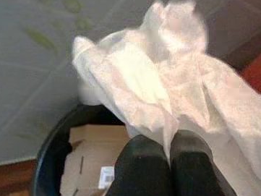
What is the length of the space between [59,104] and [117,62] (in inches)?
18.01

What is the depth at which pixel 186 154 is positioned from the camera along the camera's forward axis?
7.2 cm

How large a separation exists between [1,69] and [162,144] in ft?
1.155

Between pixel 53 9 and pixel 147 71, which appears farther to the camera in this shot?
pixel 53 9

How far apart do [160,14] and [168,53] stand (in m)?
0.018

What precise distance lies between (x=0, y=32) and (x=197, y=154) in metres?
0.297

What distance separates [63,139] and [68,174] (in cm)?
5.8

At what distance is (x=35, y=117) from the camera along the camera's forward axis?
1.920 feet

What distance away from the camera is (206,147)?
77 millimetres

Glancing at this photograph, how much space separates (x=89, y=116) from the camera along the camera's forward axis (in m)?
0.499

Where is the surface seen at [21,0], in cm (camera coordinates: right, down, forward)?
(-9.6, -8.6, 27.7)

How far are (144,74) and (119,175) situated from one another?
0.146 ft

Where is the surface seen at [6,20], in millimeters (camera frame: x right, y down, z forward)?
(-119, -74, 300)

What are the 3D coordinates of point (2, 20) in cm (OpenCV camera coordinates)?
(-12.1, -7.4, 29.8)

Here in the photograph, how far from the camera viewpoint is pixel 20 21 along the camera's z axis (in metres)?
0.305

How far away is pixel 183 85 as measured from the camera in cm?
10.8

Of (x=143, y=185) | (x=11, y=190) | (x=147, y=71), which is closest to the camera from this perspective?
(x=143, y=185)

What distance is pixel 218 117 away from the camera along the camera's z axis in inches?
4.05

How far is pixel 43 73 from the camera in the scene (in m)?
0.418

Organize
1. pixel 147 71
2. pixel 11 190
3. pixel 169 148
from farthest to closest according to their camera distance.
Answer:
pixel 11 190
pixel 147 71
pixel 169 148

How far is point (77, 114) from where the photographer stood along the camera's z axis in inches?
19.02

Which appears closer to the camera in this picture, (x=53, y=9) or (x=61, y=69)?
(x=53, y=9)

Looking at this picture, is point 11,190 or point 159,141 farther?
point 11,190
